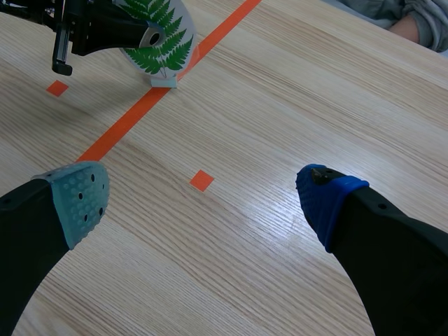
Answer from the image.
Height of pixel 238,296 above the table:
0.0 centimeters
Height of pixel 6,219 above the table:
20.9 centimeters
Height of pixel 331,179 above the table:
20.0 centimeters
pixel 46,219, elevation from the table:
19.5 centimeters
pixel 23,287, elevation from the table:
19.3 centimeters
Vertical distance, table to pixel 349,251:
19.4 centimeters
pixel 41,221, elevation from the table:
19.7 centimeters
